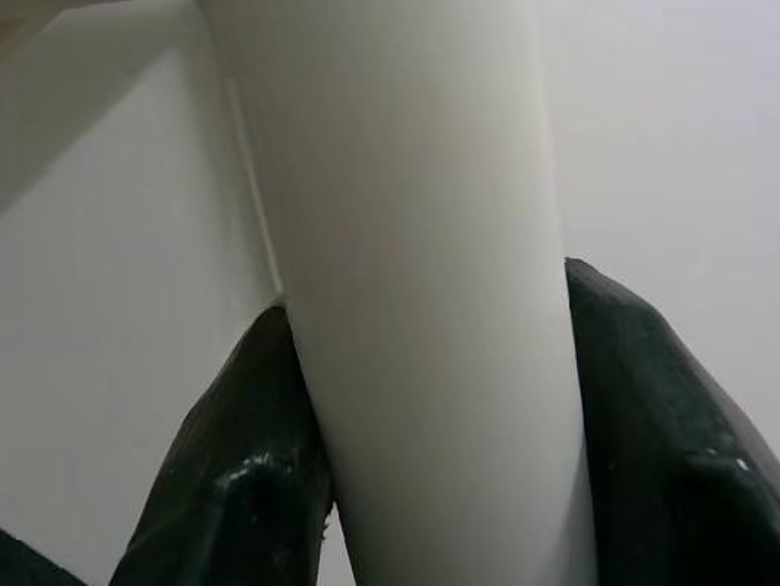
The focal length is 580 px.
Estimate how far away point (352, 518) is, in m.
0.070
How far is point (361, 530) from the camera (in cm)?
6.9
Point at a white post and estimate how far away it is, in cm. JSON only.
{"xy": [374, 15], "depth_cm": 5.5}
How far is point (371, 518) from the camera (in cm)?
6.7
